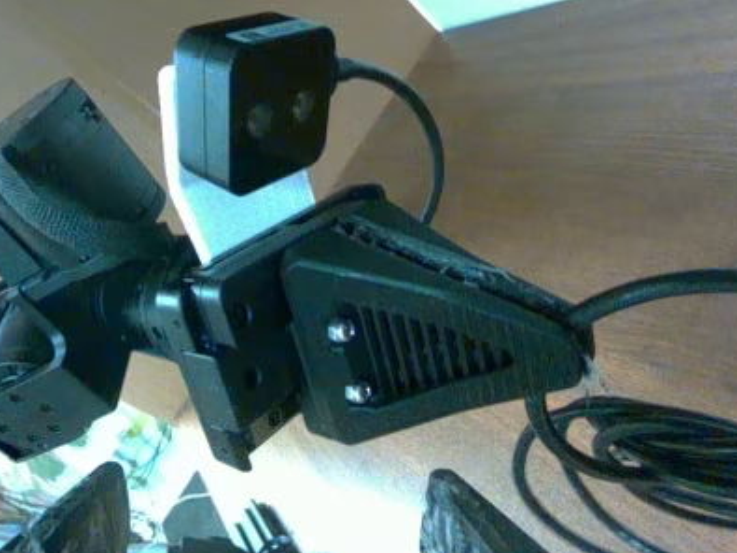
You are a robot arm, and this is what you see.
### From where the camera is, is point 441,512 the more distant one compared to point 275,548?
No

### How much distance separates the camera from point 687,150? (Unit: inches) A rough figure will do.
22 inches

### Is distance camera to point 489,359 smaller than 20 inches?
Yes

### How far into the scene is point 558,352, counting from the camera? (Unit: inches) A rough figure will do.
6 inches

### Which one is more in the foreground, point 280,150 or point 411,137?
Point 280,150

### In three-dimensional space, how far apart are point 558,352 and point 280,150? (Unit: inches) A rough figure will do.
4 inches

